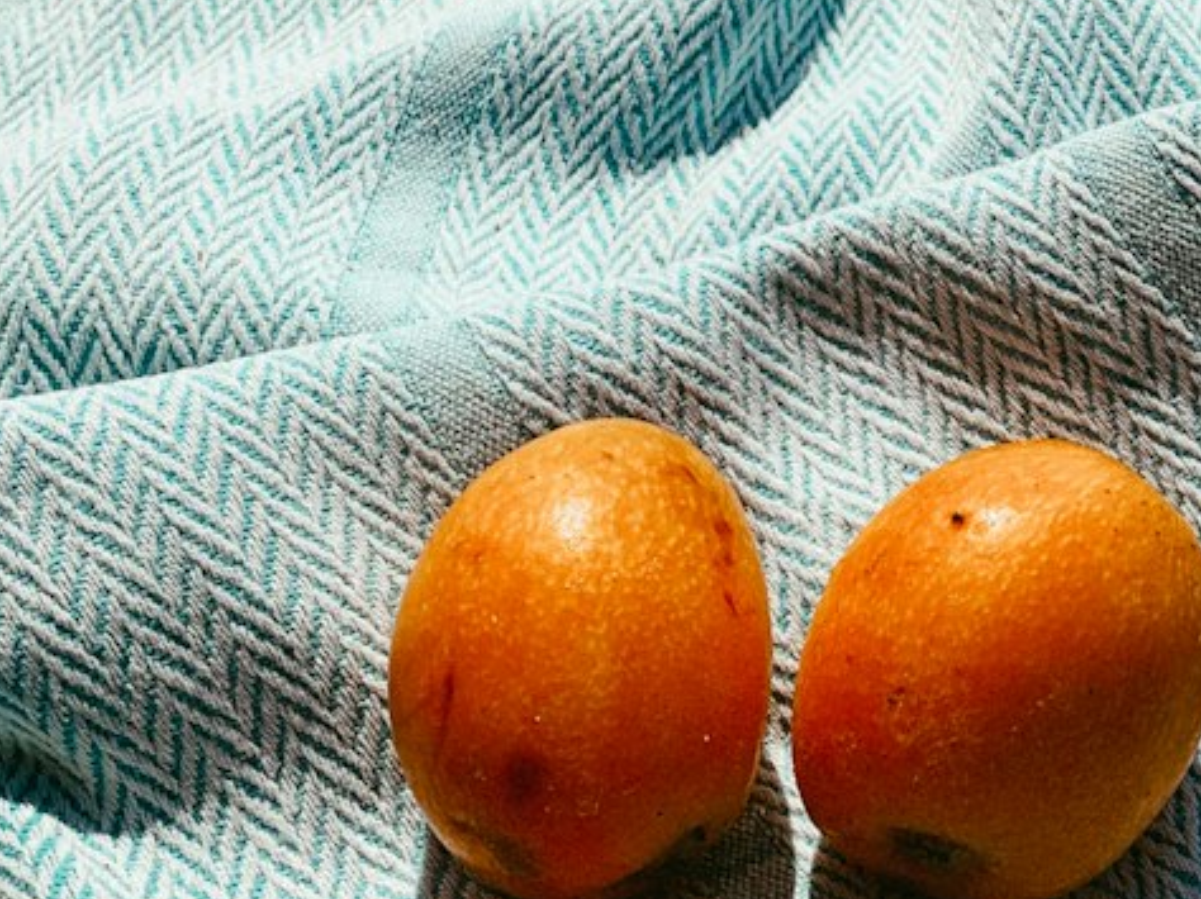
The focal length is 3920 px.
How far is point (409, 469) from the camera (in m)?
0.42
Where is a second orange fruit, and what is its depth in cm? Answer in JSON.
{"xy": [584, 662], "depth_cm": 37.3}
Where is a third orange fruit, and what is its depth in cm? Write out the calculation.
Location: (1007, 674)
Opposite edges: (888, 877), (1126, 462)
Size in pixels = sqrt((1126 - 888)^2 + (877 - 462)^2) = 478 px
True size ≈ 4.7 cm
Depth = focal length * true size / size in pixels = 3920 * 4.7 / 478 = 38.5 cm
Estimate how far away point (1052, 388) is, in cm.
43.1
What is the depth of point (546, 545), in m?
0.38
